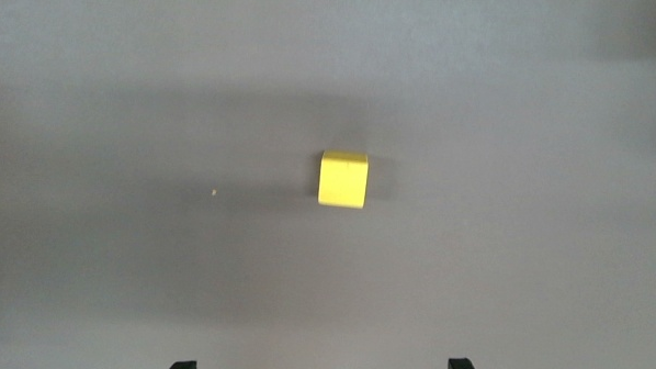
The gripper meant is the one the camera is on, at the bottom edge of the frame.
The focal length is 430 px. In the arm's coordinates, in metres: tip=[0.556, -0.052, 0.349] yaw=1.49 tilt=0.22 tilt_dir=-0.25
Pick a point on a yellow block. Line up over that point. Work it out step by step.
Yellow block: at (341, 180)
Going straight down, the gripper lands at: (348, 176)
Offset right in the picture: about -0.007 m
Offset up in the picture: about -0.005 m
Picture right, in the arm's axes = (cos(yaw), sin(yaw)) = (cos(1.49), sin(1.49)) = (0.081, 0.997)
Picture up, in the arm's axes = (-sin(yaw), cos(yaw)) = (-0.997, 0.081)
Move = offset right * picture right + offset up * picture up = -0.007 * (0.081, 0.997) + (-0.005) * (-0.997, 0.081) = (0.004, -0.007) m
Goal = tip + move = (0.556, -0.052) + (0.004, -0.007) = (0.560, -0.059) m
Distance to move = sqrt(0.004^2 + (-0.007)^2) = 0.008 m
Lined up before moving (within 0.02 m)? 0.008 < 0.02, so yes
